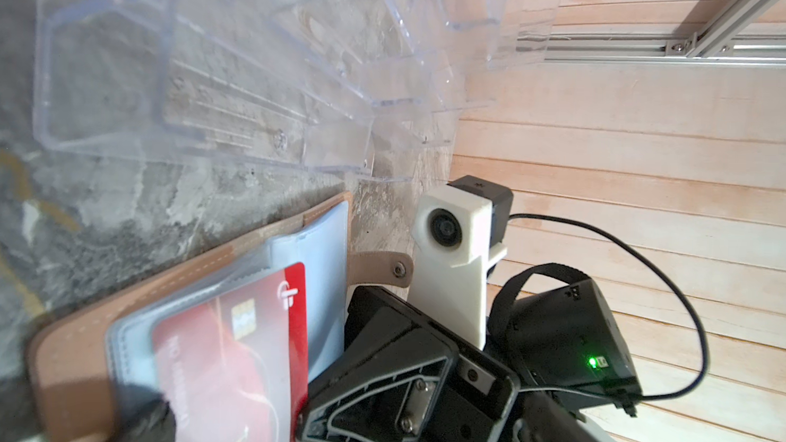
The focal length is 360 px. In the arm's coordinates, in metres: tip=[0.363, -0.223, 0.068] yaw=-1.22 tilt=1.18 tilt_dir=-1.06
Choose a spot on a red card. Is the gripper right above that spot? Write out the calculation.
Red card: pixel (230, 348)
Where the gripper would land: (217, 365)
Error right in the picture ~ 0.005 m
Error up in the picture ~ 0.002 m
Picture right, in the arm's axes = (cos(yaw), sin(yaw)) = (cos(-1.22), sin(-1.22)) = (0.344, -0.939)
Picture up, in the arm's axes = (-sin(yaw), cos(yaw)) = (0.939, 0.344)
Move = error right * picture right + error up * picture up = 0.005 * (0.344, -0.939) + 0.002 * (0.939, 0.344) = (0.004, -0.004) m
Goal = tip + move = (0.363, -0.223) + (0.004, -0.004) = (0.367, -0.227) m
Distance to move = sqrt(0.004**2 + (-0.004)**2) = 0.006 m
Lined up (within 0.02 m)? 0.006 < 0.02, so yes
